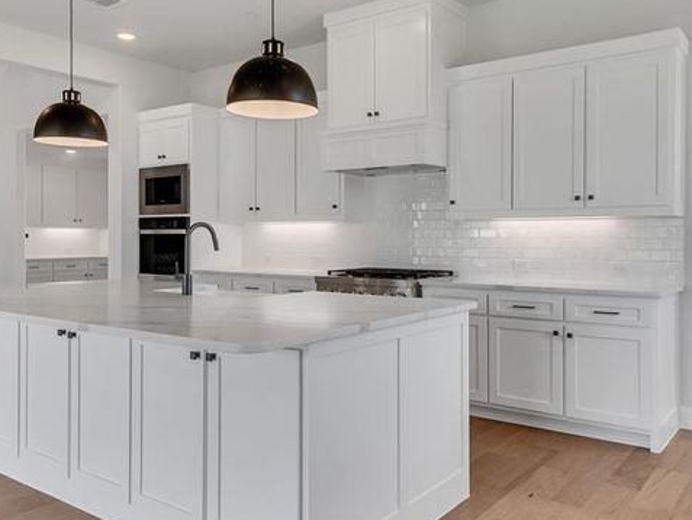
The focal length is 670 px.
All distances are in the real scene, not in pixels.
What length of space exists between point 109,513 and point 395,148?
9.55 feet

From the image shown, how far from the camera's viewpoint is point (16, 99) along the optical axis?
25.5 ft

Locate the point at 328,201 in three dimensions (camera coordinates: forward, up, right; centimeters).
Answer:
(540, 48, -14)

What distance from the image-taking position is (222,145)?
240 inches

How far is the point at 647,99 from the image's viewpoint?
3.86m

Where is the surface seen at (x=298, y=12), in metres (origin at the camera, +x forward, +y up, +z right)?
(4.99, 1.86, -0.36)

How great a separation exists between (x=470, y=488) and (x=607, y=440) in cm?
116

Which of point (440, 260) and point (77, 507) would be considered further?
point (440, 260)

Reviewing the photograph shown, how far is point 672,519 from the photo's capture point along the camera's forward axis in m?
2.81

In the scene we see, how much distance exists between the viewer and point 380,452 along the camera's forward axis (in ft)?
8.05

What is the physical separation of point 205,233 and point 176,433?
12.7 ft

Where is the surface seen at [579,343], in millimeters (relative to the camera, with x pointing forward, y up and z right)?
(3861, -485, 1361)

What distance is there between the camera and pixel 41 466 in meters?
3.10

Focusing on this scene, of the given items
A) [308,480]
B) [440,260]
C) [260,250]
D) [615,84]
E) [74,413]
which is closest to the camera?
[308,480]

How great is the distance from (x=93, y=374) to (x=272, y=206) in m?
3.19

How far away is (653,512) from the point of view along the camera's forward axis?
289cm

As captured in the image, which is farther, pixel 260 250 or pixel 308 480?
pixel 260 250

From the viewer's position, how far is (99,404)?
109 inches

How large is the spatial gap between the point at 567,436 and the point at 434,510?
1.52 metres

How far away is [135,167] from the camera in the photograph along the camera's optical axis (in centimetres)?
636

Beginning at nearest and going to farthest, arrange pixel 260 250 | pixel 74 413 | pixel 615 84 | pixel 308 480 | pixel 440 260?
pixel 308 480 → pixel 74 413 → pixel 615 84 → pixel 440 260 → pixel 260 250

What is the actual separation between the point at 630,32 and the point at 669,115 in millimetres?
710

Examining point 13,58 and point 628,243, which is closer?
point 628,243
